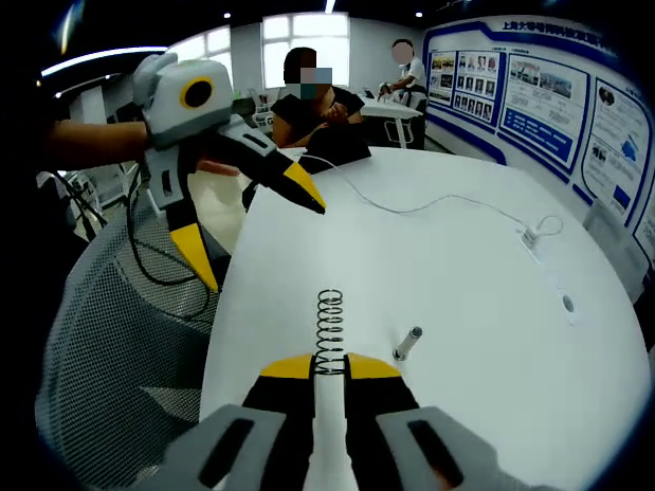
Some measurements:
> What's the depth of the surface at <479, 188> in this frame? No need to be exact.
I'd estimate 52cm.
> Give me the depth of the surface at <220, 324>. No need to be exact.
I'd say 24cm.
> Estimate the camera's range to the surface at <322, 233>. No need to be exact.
Roughly 36cm.
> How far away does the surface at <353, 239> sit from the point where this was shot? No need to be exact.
35cm.
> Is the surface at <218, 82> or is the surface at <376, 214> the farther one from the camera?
The more distant is the surface at <376, 214>.
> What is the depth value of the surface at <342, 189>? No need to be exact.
It's roughly 48cm from the lens.
